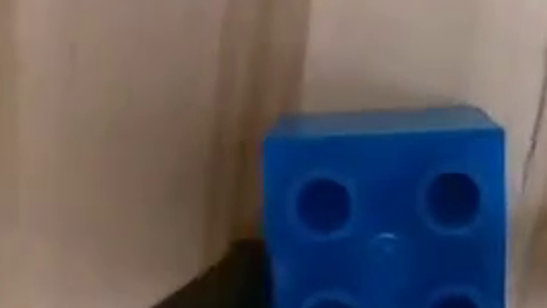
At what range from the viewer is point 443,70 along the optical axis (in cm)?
9.4

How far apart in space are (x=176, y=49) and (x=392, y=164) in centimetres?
3.8

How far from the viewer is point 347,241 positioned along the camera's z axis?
79 millimetres

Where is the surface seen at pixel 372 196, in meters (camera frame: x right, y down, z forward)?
(0.012, 0.005, 0.078)

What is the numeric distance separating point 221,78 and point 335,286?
0.035 m

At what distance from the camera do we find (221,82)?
0.098m

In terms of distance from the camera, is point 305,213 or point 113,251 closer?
point 305,213

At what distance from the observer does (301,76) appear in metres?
0.096

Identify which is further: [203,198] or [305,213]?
[203,198]

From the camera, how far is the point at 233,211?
0.101 m

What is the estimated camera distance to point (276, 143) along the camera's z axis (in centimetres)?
7.9

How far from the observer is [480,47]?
3.66 inches

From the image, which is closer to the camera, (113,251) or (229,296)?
(229,296)

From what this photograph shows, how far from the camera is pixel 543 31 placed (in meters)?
0.091

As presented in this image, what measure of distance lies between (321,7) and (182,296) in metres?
0.044

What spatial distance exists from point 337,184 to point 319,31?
0.086 ft

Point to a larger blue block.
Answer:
(382, 262)

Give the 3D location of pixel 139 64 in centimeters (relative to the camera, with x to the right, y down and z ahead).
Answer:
(-1.9, -1.3, 9.9)
